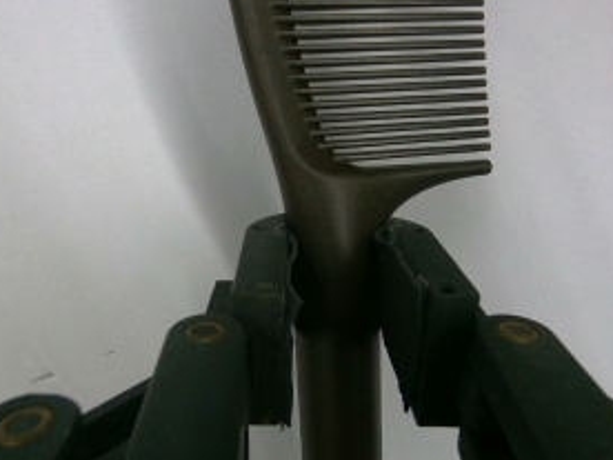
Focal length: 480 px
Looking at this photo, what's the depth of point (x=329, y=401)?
It's about 9.3 centimetres away.

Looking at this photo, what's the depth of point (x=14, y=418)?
It's about 5.5 centimetres away.

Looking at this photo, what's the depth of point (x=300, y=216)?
It's about 9.2 centimetres away.

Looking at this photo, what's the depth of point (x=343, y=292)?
It's about 9.1 centimetres away.

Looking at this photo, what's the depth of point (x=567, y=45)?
It's about 15.1 centimetres away.

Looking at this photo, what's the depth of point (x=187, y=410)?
It's about 5.4 centimetres away.

